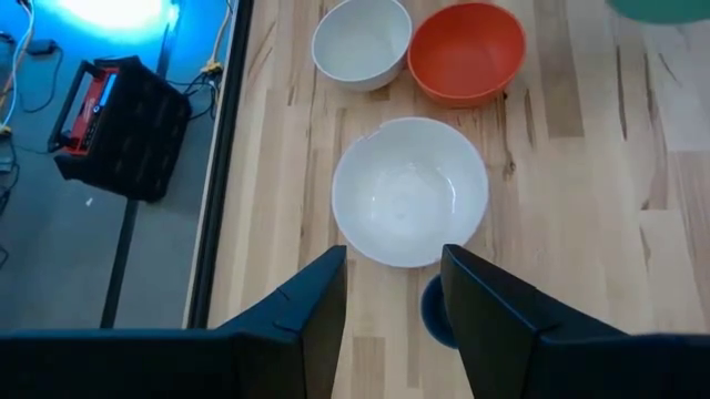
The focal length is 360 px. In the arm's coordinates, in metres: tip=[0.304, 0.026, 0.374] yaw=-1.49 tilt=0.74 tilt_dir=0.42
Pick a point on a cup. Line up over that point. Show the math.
Cup: pixel (435, 316)
Where the gripper would land: (454, 314)
Error right in the image ≈ -0.015 m
Error up in the image ≈ -0.005 m
Image right, in the arm's axes = (cos(yaw), sin(yaw)) = (cos(-1.49), sin(-1.49)) = (0.081, -0.997)
Image up, in the arm's axes = (-sin(yaw), cos(yaw)) = (0.997, 0.081)
Move = error right · image right + error up · image up = -0.015 · (0.081, -0.997) + (-0.005) · (0.997, 0.081) = (-0.006, 0.015) m
Target = tip + move = (0.304, 0.026) + (-0.006, 0.015) = (0.298, 0.041) m
Distance to move = √((-0.006)² + 0.015²) = 0.016 m
Already lined up (within 0.02 m)? 0.016 < 0.02, so yes
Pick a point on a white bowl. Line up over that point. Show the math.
White bowl: pixel (411, 191)
Where the gripper would land: (454, 314)
Error right in the image ≈ -0.041 m
Error up in the image ≈ 0.158 m
Image right, in the arm's axes = (cos(yaw), sin(yaw)) = (cos(-1.49), sin(-1.49)) = (0.081, -0.997)
Image up, in the arm's axes = (-sin(yaw), cos(yaw)) = (0.997, 0.081)
Move = error right · image right + error up · image up = -0.041 · (0.081, -0.997) + 0.158 · (0.997, 0.081) = (0.154, 0.054) m
Target = tip + move = (0.304, 0.026) + (0.154, 0.054) = (0.458, 0.080) m
Distance to move = √(0.154² + 0.054²) = 0.163 m
Already lined up (within 0.02 m)? 0.163 ≥ 0.02, so no
